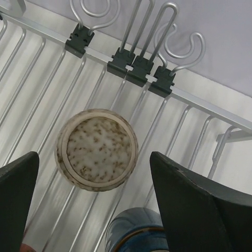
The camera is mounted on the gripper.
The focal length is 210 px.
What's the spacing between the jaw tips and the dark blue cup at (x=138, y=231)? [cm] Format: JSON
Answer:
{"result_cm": 6}
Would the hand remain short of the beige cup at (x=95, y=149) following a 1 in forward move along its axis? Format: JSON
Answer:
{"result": false}
